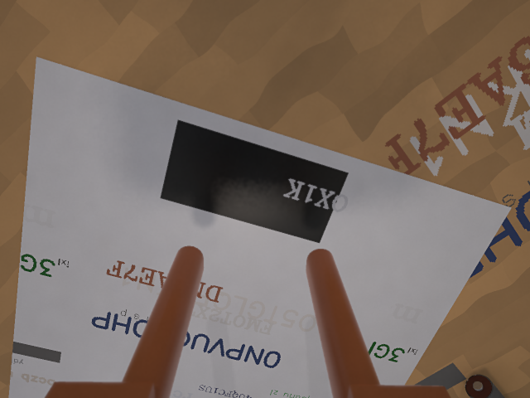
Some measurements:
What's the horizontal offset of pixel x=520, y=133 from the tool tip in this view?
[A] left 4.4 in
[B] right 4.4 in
B
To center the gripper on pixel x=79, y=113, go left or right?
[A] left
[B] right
A
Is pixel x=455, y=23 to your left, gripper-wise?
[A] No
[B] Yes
A
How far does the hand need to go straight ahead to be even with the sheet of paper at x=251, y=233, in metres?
0.029 m.
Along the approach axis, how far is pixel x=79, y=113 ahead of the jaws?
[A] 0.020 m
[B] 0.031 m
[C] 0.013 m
B
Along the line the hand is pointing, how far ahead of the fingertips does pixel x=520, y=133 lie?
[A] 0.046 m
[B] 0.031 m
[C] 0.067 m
B
